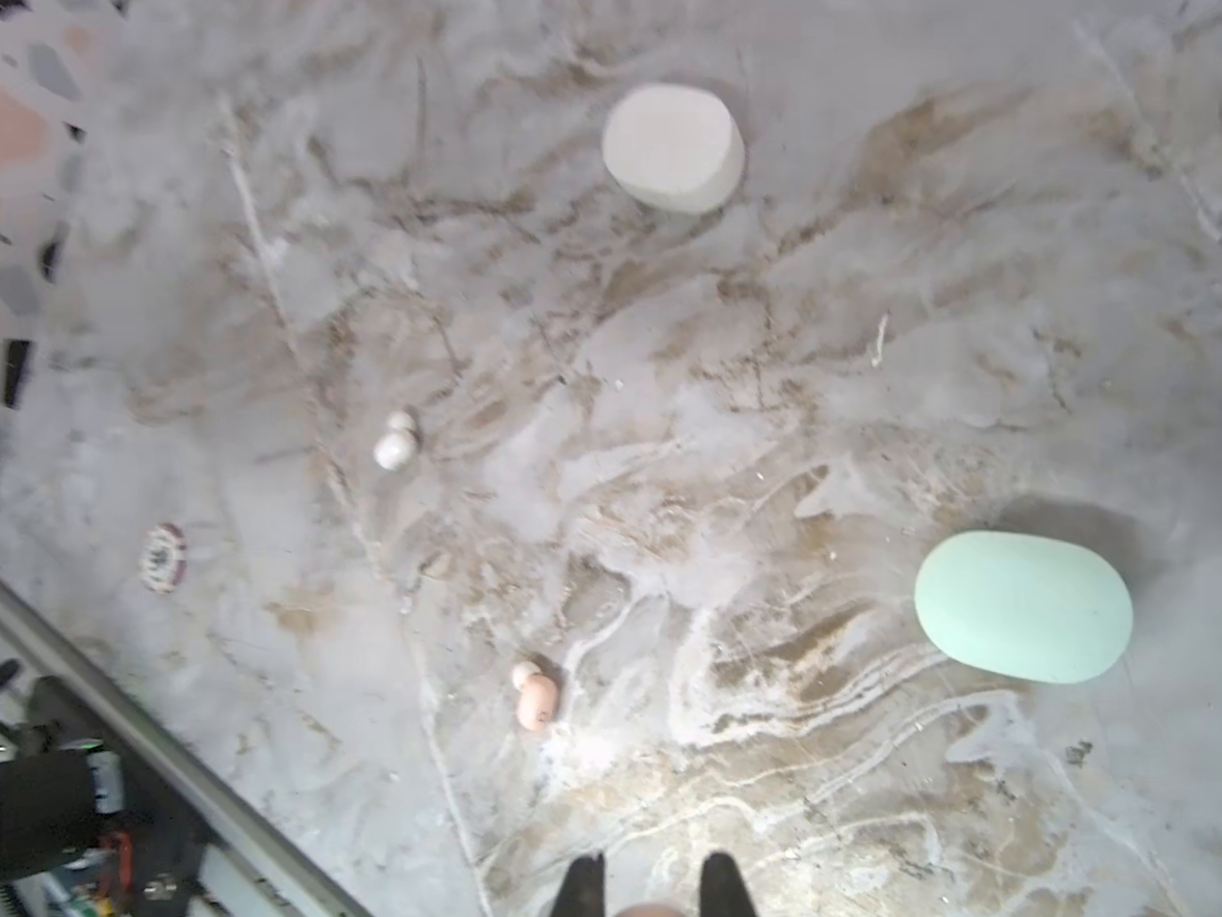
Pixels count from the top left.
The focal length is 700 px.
Compared with the white earbud, is the closed mint case at [1019, 606] on the right or the left in the picture? right
As the frame is displayed, does the white earbud sit down or up from the closed mint case at [1019, 606]? up
Which horizontal direction does the closed mint case at [1019, 606] take toward the white case at [671, 149] in this image, right or left? left
To put the white case at [671, 149] at the white earbud, which way in the frame must it move? Answer with up or down. down
is the white case at [671, 149] too wide for a gripper opening of 36 mm? (Y/N) Y
would the closed mint case at [1019, 606] travel farther from the camera or closer to it on its way to the white earbud? farther
